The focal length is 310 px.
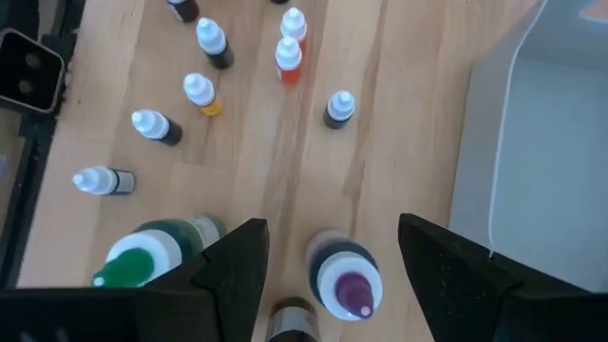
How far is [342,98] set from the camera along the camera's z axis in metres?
0.19

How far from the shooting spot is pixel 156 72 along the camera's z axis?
0.23 metres

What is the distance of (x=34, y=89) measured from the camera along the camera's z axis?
0.667 ft

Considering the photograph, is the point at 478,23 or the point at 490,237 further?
the point at 478,23

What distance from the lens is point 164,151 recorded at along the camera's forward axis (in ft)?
0.75

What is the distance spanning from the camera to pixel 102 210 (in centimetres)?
22.4

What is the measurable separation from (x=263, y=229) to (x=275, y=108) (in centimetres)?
15.6

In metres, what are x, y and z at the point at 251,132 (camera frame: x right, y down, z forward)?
(-0.041, -0.030, 0.232)

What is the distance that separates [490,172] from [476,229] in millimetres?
35

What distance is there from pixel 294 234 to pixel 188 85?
0.404ft

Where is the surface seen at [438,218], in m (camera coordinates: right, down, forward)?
(0.099, 0.034, 0.230)

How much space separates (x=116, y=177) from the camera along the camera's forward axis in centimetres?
20.2

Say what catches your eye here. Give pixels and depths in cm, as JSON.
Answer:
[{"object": "purple-tipped bottle", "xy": [344, 278], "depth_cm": 12.8}, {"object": "larger green-capped bottle", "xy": [152, 252], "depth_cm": 12.9}]

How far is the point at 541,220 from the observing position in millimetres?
231

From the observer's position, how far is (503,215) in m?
0.23

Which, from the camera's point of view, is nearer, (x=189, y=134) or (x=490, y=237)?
(x=490, y=237)

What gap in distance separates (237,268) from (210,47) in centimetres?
17.6
